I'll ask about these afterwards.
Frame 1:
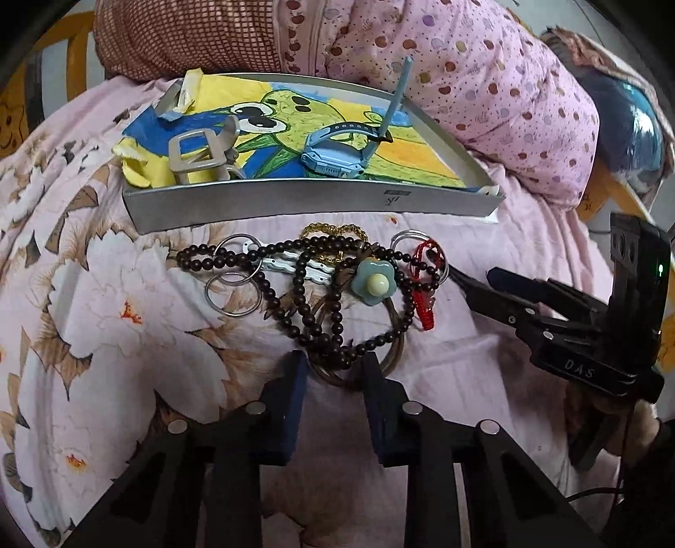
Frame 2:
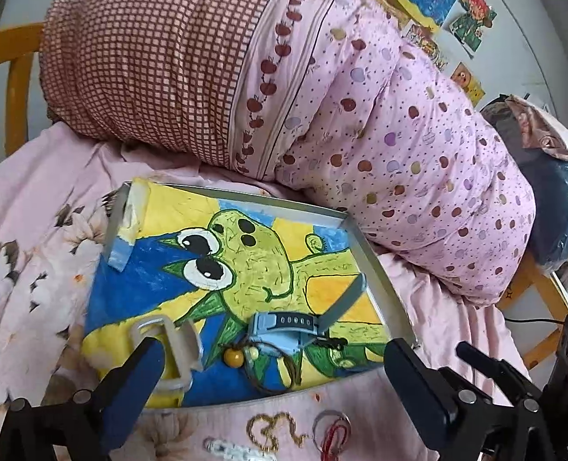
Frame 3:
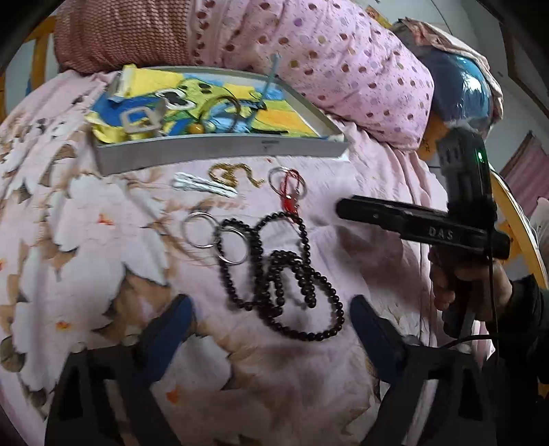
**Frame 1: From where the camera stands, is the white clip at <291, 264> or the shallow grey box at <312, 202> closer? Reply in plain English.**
Out of the white clip at <291, 264> and the shallow grey box at <312, 202>, closest to the camera is the white clip.

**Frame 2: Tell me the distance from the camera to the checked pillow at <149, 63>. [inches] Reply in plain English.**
In camera coordinates, the checked pillow at <149, 63> has a depth of 9.2 in.

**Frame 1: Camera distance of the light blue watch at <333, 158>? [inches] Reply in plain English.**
The camera is separated from the light blue watch at <333, 158> by 7.4 in.

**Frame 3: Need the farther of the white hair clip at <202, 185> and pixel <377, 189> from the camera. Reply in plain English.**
Seen from the camera, of the white hair clip at <202, 185> and pixel <377, 189> the further one is pixel <377, 189>.

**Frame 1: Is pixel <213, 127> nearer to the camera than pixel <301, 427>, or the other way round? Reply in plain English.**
Of pixel <301, 427> and pixel <213, 127>, nearest the camera position is pixel <301, 427>.

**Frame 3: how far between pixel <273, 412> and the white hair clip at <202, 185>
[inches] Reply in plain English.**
Going straight from pixel <273, 412> to the white hair clip at <202, 185> covers 7.0 in.

